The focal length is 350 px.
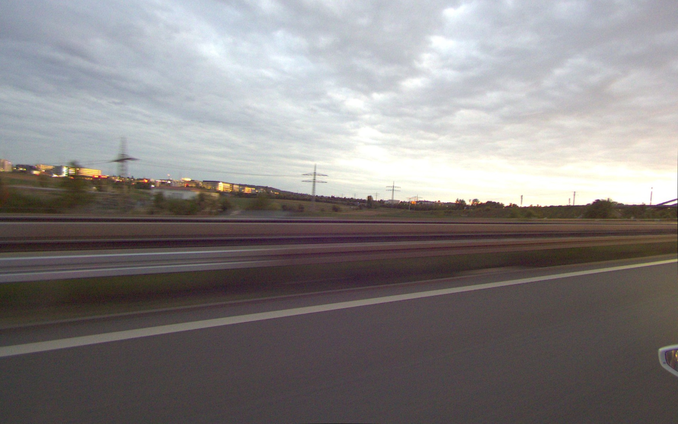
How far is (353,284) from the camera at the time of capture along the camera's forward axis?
682cm

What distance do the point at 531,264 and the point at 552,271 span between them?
730 millimetres

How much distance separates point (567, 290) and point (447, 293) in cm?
263

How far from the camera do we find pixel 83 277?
484 cm

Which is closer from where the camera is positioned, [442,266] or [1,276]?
[1,276]

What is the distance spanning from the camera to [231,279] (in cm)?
628

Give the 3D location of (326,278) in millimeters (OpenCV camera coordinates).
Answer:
(-314, 1255, 7059)

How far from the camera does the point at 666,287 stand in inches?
303

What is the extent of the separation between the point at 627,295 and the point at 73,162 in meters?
100

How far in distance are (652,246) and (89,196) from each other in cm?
9649

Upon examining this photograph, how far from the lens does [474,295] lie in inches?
252

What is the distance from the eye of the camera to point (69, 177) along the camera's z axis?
259ft

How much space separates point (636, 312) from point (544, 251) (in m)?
6.44

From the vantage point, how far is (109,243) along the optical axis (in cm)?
752

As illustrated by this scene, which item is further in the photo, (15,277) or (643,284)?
(643,284)

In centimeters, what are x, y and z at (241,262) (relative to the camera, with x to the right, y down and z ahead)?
(-169, 77, 582)

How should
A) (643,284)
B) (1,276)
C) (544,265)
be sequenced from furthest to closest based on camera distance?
(544,265) > (643,284) > (1,276)

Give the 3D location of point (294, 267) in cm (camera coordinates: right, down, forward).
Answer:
(-95, 102, 699)

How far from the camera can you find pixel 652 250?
1493cm

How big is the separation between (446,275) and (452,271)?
2.04 ft

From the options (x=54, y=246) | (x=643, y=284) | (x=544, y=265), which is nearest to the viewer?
(x=54, y=246)

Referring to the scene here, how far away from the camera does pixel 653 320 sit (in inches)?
201

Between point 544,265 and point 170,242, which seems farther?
point 544,265
